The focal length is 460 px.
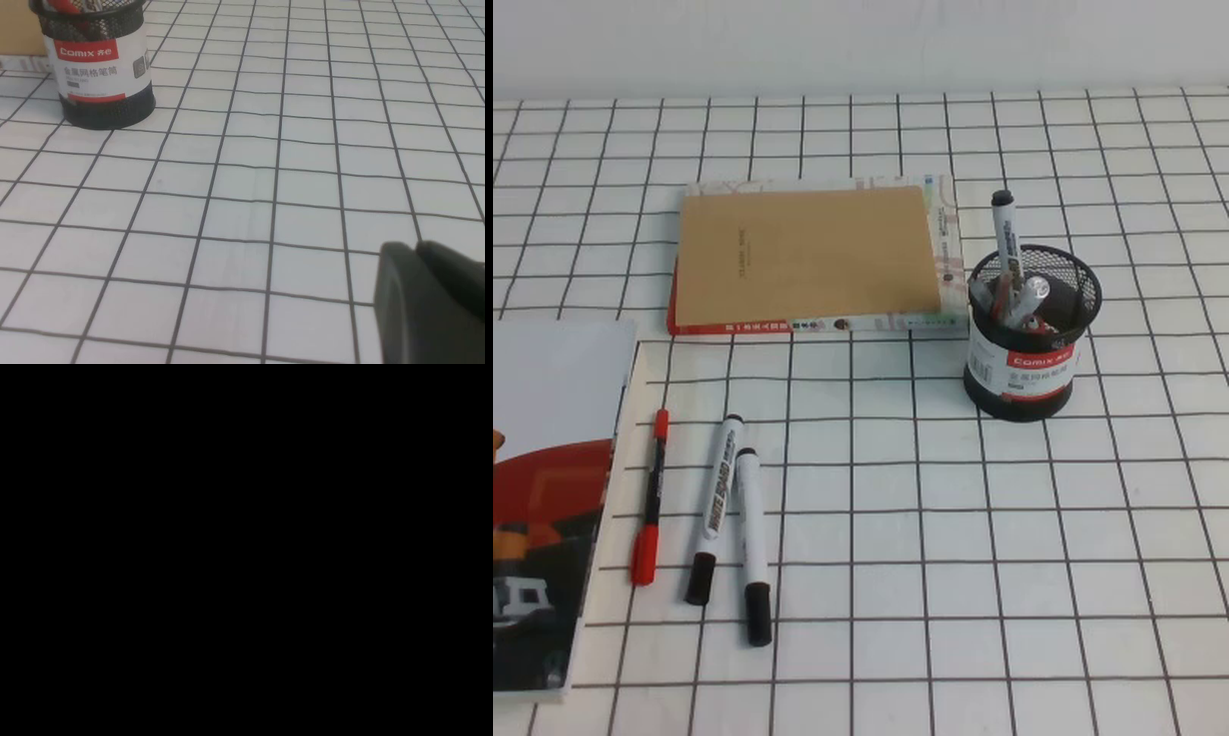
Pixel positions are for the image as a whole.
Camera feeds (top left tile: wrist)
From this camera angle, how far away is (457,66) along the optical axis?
1.606 feet

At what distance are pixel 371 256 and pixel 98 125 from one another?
0.802 feet

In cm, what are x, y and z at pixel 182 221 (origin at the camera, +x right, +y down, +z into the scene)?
(-3.6, 2.3, 31.1)

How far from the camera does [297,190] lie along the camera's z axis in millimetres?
336

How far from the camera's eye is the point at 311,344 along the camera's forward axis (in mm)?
243

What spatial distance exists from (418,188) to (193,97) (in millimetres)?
219

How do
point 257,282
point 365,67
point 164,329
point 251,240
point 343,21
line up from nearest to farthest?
point 164,329
point 257,282
point 251,240
point 365,67
point 343,21

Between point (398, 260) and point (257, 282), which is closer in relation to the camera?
point (398, 260)

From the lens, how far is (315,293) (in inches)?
10.51

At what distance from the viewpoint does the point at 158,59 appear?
0.500 metres

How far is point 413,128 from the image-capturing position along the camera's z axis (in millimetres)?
399

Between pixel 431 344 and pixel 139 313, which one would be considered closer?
pixel 431 344

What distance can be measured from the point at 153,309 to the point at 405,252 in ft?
0.599

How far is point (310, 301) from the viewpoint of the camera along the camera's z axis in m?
0.263

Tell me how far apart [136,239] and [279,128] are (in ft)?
0.546

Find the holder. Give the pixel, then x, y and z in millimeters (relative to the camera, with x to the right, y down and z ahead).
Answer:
(99, 68), at (-106, -92, 358)

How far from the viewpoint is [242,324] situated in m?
0.251

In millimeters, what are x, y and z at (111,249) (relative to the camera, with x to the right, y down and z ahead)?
(-79, 39, 292)
